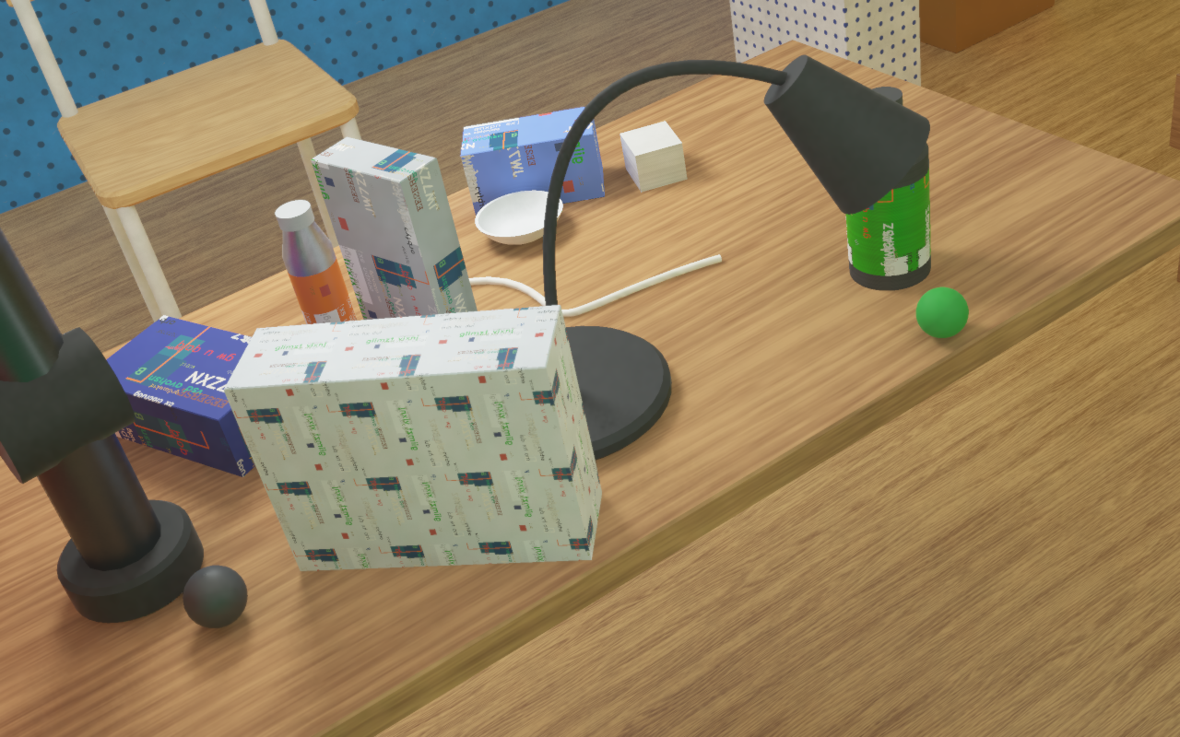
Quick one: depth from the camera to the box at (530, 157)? 1.27 m
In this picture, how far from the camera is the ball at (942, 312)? 1.00 m
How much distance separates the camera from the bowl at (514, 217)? 1.29 m
